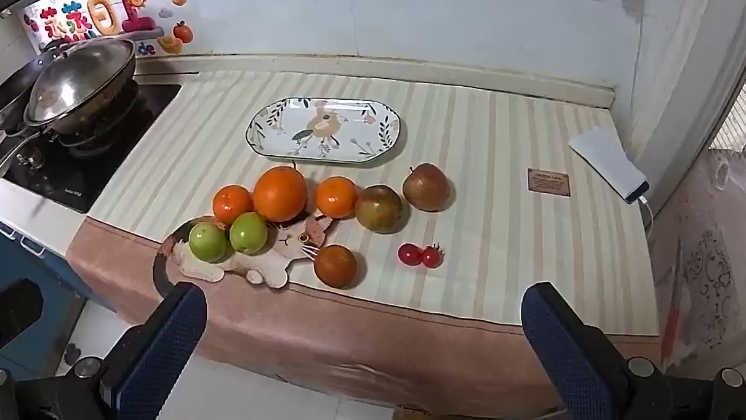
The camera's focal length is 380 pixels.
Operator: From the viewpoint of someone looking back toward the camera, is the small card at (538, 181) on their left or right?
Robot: Left.
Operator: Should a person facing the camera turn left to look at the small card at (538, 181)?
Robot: Yes.
